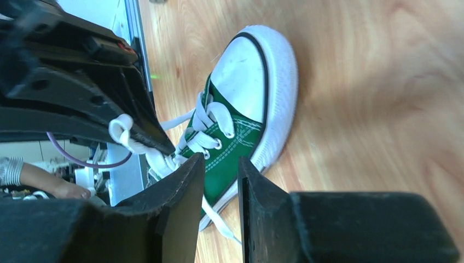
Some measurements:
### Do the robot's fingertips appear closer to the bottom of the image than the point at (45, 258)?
No.

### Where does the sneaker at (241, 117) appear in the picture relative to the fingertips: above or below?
Above.

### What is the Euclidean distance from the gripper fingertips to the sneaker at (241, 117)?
42 millimeters.

